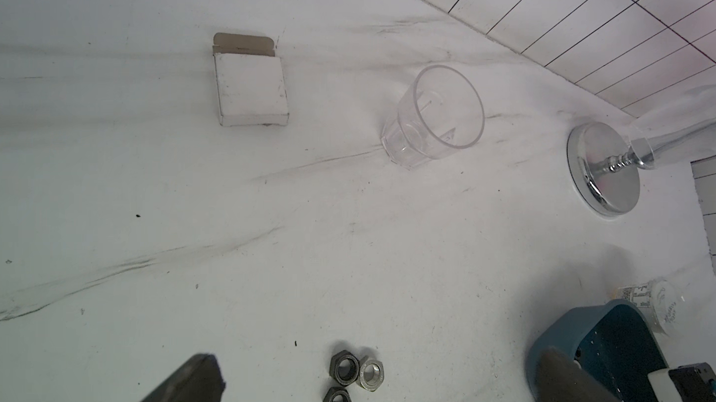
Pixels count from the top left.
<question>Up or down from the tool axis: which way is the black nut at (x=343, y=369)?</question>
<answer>For pointing at the black nut at (x=343, y=369), the required vertical shift in the end effector's frame is down.</answer>
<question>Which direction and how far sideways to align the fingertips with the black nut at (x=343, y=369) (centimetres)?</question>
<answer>Roughly 1.9 cm left for the black nut at (x=343, y=369).</answer>
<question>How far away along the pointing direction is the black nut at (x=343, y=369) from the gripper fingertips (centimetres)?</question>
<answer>13.2 cm ahead.</answer>
